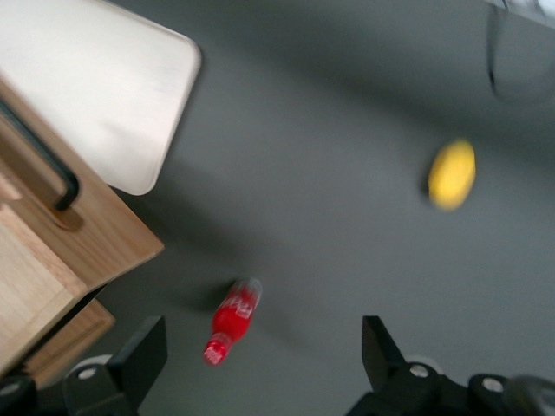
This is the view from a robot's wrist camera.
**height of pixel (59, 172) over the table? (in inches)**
10.6 inches

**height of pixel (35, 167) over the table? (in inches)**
10.1 inches

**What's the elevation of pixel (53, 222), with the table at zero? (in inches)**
11.0 inches

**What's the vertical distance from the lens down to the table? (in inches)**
21.3 inches

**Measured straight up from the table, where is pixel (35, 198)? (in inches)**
10.9 inches

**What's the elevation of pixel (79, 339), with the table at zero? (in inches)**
3.0 inches

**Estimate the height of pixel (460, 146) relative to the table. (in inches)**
0.8 inches

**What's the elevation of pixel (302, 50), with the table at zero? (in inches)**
0.0 inches

